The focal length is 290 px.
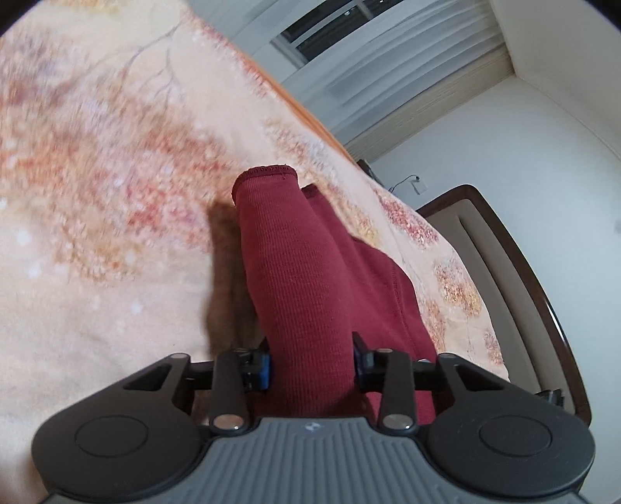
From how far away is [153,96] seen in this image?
16.6 cm

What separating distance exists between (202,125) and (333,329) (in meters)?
0.201

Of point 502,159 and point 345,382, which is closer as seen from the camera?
point 345,382

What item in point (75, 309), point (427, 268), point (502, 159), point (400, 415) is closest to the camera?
point (400, 415)

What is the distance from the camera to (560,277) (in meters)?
1.278

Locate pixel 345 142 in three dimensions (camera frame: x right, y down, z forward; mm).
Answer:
(286, -1180, 2496)

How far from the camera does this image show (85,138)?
4.48 inches

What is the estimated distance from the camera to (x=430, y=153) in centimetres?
228.3

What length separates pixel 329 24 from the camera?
2.126 metres

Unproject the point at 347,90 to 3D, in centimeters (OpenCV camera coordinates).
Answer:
(27.8, -152.4, 210.4)

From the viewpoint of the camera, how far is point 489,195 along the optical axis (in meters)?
1.787

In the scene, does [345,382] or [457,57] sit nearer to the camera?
[345,382]

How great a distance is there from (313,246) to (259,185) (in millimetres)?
59

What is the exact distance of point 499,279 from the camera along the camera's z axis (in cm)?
142.4

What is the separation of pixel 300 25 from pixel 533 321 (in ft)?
10.373

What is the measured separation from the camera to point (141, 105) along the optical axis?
0.512ft

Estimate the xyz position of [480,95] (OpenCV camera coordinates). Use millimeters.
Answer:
(1628, -1715, 2109)

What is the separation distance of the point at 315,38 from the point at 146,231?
3141mm

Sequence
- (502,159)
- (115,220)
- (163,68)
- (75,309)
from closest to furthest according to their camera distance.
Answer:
(75,309) < (115,220) < (163,68) < (502,159)

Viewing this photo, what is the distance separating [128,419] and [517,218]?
2130 millimetres

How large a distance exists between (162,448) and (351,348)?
0.275 ft

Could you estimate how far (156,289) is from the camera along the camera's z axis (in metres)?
0.125

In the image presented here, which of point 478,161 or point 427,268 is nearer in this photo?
point 427,268
